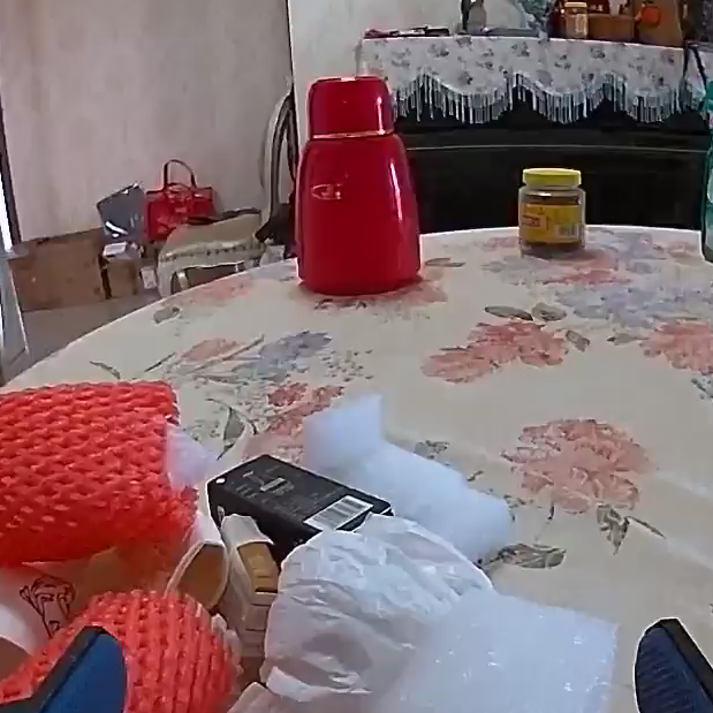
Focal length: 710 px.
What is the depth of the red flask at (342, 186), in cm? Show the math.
True size ≈ 12.5 cm
Opposite edges: (296, 189), (412, 183)
Size in pixels = sqrt((412 - 296)^2 + (189 - 183)^2) = 116 px
Distance = focal length * true size / size in pixels = 710 * 12.5 / 116 = 76.5 cm
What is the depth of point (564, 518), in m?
0.357
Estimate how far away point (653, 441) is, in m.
0.427
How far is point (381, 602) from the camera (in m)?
0.221
